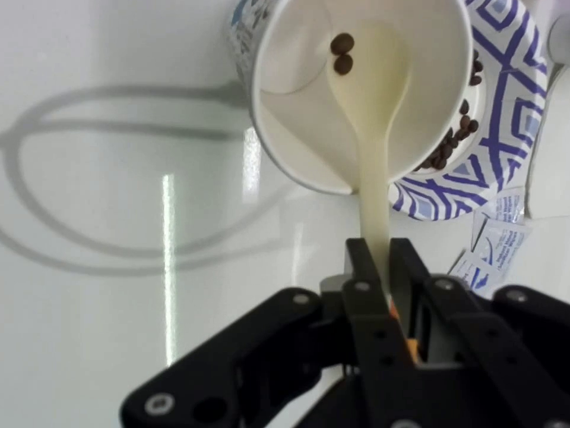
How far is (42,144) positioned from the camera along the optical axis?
0.23 meters

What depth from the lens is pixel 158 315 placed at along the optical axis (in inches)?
11.15

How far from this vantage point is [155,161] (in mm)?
254

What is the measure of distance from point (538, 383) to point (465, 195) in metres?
0.24

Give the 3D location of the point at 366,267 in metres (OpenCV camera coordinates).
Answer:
(0.027, 0.018, 0.141)

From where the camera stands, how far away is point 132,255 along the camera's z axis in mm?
265

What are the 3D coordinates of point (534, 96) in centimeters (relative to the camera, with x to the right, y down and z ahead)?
(16.9, -8.0, 28.9)

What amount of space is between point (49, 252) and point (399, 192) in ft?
0.70

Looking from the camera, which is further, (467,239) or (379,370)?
(467,239)

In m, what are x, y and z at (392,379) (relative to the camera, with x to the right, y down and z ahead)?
(0.020, 0.031, 0.081)

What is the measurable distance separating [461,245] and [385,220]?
8.30 inches

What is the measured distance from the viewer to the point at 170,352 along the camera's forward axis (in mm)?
295

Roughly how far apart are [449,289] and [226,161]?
0.17 meters

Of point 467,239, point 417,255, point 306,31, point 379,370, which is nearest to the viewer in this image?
point 379,370

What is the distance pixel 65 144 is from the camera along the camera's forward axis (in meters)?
0.23

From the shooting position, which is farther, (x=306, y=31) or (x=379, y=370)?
(x=306, y=31)

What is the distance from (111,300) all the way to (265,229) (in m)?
0.10

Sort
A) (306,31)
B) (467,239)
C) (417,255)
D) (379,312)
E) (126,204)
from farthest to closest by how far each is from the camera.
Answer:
(467,239), (126,204), (306,31), (417,255), (379,312)

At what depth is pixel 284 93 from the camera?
22.3 centimetres

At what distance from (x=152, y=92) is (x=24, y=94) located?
0.06 metres

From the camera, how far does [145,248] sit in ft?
0.88

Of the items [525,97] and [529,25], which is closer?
[529,25]

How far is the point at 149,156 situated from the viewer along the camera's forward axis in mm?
251
